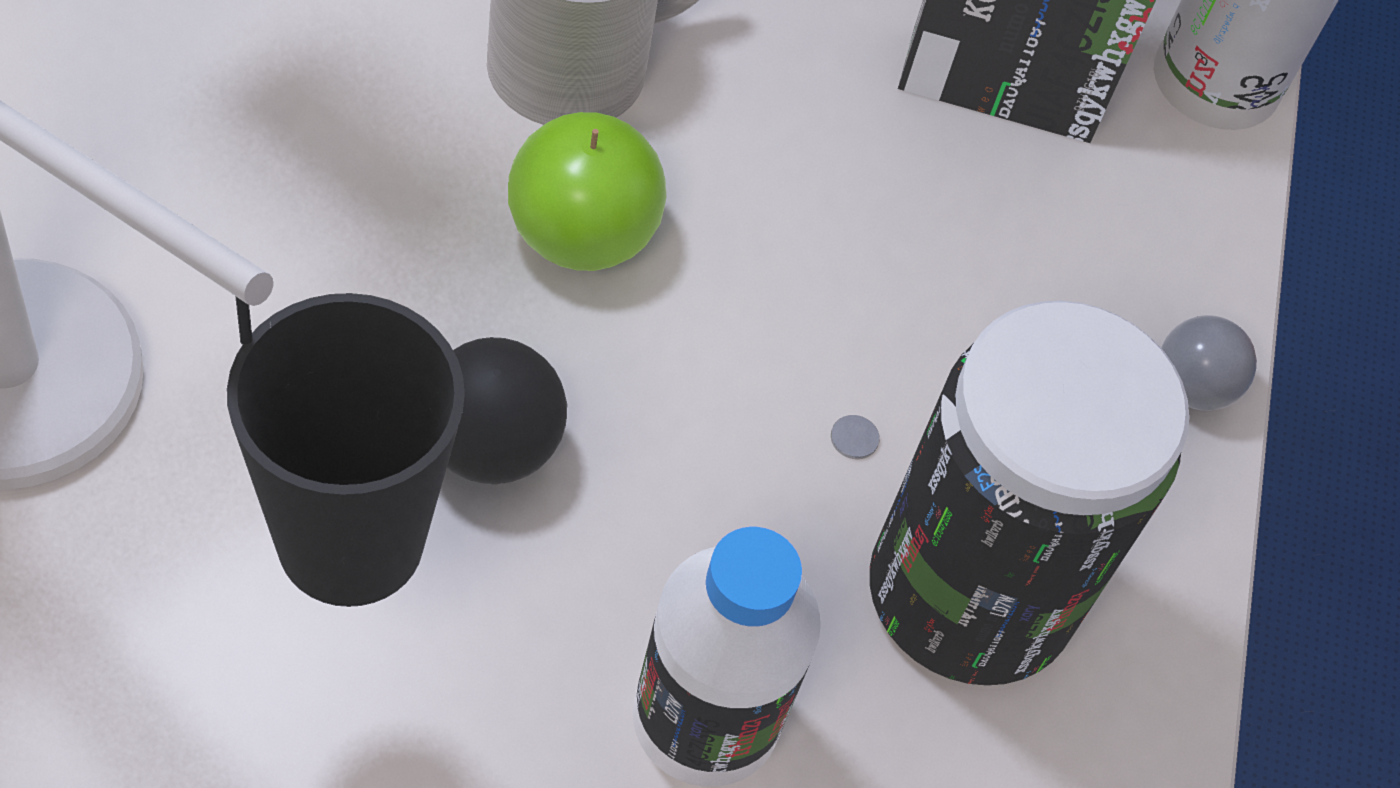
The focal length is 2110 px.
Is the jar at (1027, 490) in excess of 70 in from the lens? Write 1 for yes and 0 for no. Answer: 0
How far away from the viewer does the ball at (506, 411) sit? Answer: I'd estimate 31.0 in.
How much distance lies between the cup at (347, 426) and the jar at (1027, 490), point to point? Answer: Estimated: 8.7 in.
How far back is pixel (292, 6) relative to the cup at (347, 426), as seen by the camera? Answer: About 10.5 in.
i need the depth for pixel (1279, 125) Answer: Roughly 38.6 in from the viewpoint.
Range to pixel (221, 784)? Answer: Close to 29.7 in.
